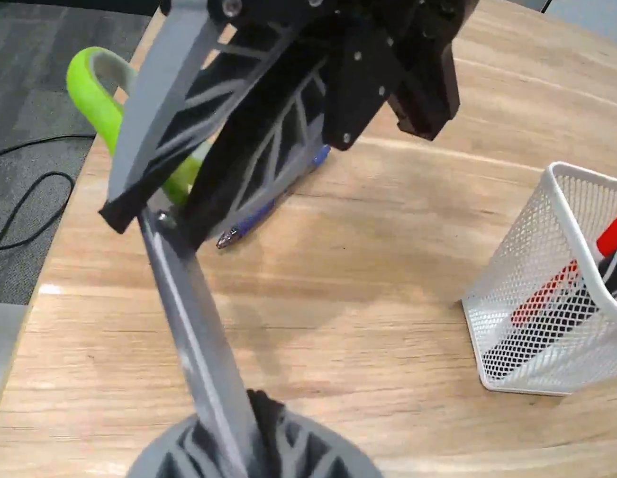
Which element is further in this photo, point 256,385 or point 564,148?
point 564,148

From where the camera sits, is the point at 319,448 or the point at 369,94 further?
the point at 369,94

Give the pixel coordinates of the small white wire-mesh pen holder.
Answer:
[586,284]

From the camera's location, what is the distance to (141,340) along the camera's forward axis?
23.2cm

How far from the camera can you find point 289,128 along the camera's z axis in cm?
14.5

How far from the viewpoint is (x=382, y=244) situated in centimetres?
33.1

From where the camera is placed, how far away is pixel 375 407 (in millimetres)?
247

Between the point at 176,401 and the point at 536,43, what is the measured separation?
0.76 meters

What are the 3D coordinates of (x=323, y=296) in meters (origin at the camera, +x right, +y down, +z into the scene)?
(0.011, 0.034, 0.286)

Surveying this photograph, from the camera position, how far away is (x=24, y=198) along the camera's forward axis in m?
1.13

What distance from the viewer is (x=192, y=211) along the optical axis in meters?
0.14

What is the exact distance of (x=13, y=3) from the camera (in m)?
1.73

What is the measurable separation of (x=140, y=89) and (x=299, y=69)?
4.7 centimetres

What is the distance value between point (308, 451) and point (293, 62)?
0.356ft

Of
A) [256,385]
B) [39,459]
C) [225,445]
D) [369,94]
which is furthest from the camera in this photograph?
[256,385]

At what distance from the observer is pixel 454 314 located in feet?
1.01

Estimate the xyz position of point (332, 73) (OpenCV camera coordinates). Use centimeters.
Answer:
(0.8, -4.9, 13.9)

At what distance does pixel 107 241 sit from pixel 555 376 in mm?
271
